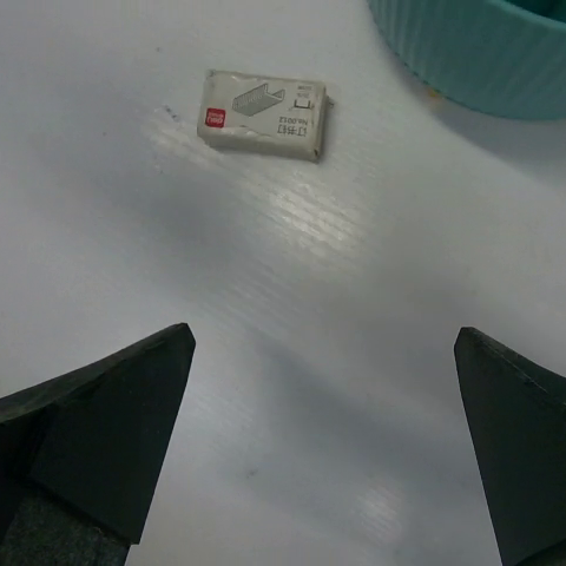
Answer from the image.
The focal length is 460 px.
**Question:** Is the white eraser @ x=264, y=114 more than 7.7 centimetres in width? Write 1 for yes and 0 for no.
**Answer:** 0

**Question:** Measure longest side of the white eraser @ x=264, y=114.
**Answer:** ~5 centimetres.

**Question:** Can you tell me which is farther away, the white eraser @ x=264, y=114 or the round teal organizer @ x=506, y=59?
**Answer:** The white eraser.

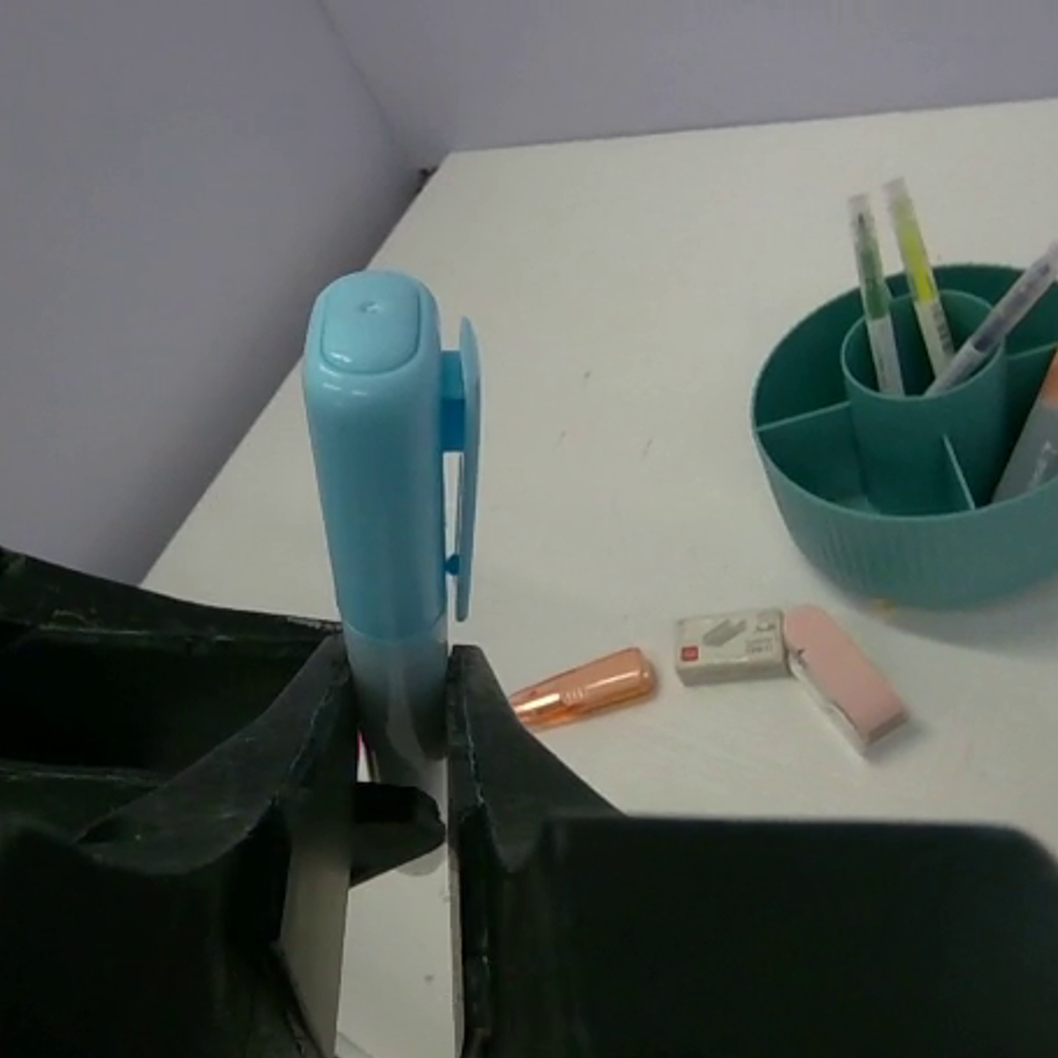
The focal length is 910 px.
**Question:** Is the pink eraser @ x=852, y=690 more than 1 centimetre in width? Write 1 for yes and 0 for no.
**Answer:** 1

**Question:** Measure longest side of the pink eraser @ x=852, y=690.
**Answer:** ~7 centimetres.

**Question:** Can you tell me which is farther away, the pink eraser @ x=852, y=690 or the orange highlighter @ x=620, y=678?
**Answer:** The orange highlighter.

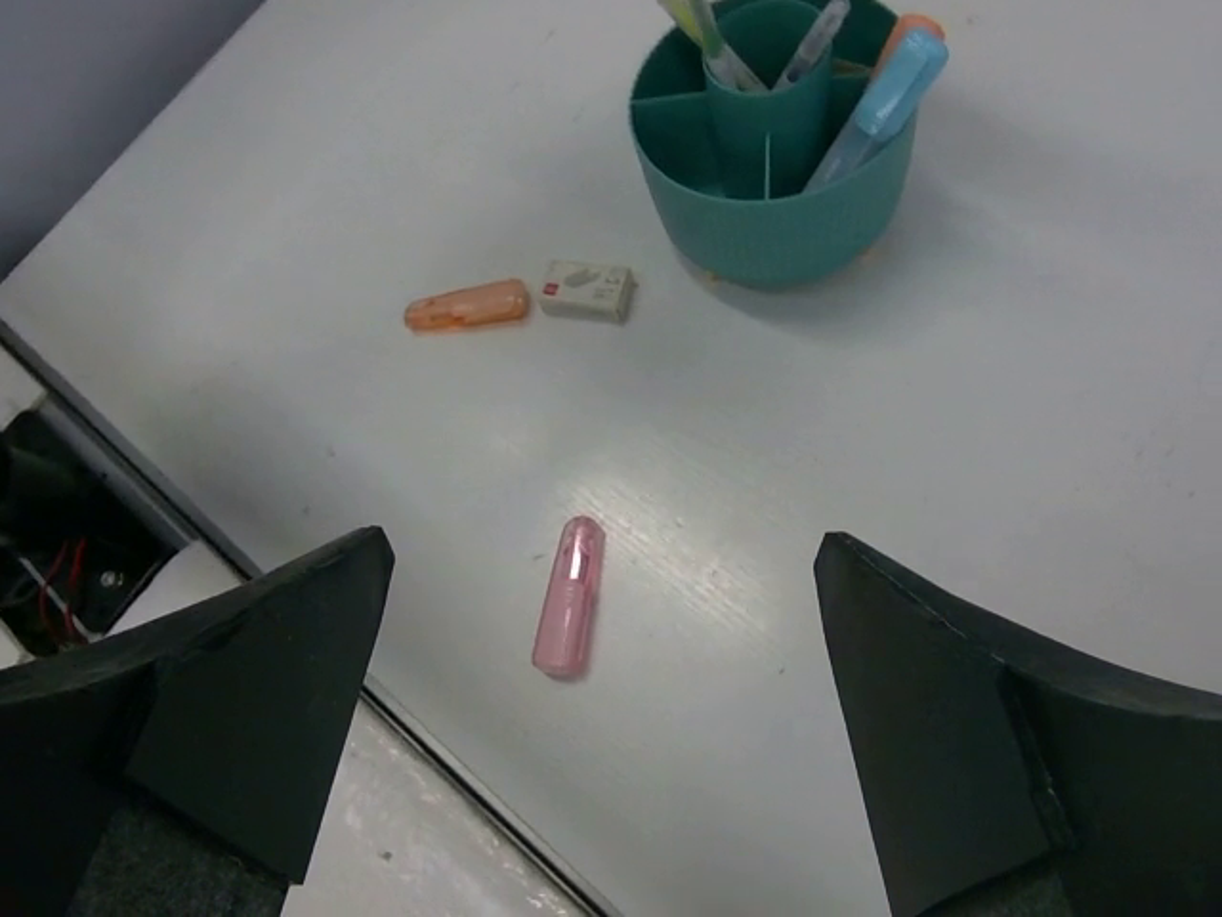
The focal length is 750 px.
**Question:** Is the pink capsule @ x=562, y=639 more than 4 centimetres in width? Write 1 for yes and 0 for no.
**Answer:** 0

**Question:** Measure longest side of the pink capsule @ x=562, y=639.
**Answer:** ~9 centimetres.

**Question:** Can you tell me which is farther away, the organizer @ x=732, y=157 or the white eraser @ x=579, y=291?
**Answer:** The white eraser.

